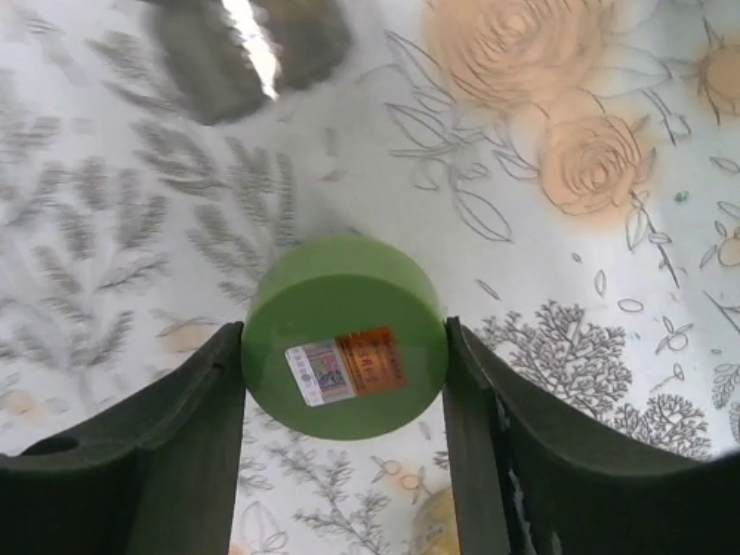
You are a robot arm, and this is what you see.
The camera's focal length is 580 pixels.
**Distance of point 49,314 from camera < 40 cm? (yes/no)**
yes

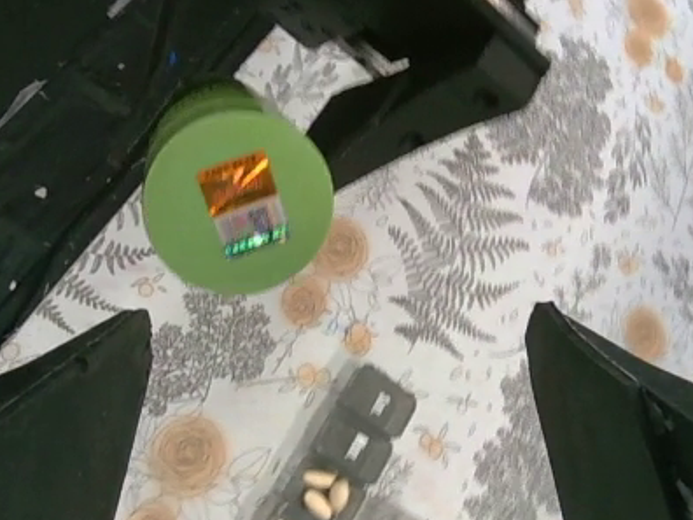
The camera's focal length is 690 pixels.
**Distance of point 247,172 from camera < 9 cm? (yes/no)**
no

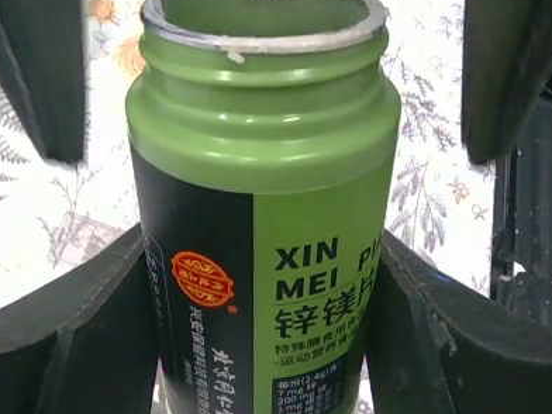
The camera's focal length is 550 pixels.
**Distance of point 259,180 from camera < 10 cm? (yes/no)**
yes

